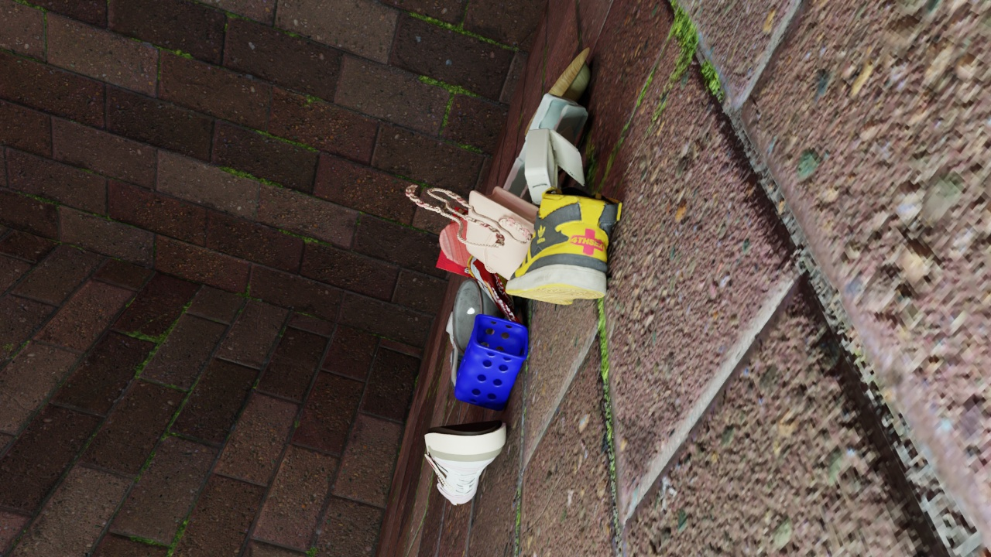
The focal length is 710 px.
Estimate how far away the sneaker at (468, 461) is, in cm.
105.8
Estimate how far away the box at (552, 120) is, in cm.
115.2
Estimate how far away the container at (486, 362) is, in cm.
108.4
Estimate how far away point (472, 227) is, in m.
0.921
